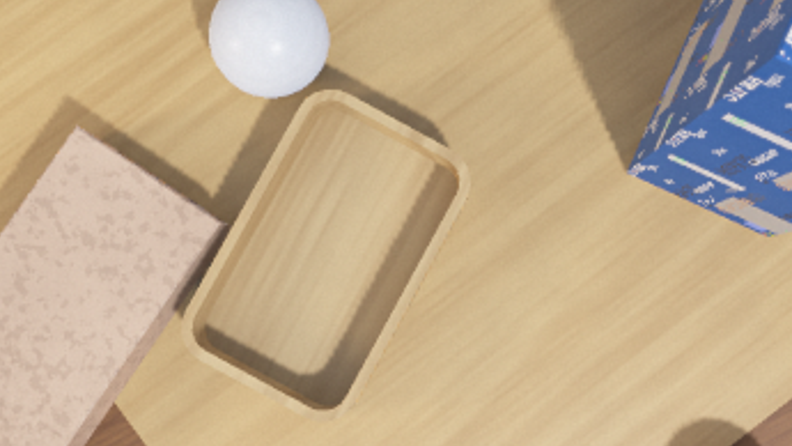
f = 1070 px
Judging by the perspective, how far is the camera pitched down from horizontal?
about 84 degrees
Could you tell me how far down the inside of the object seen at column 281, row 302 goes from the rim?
about 0.8 inches
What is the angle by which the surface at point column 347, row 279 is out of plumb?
about 90 degrees
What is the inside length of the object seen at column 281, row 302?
about 4.0 inches
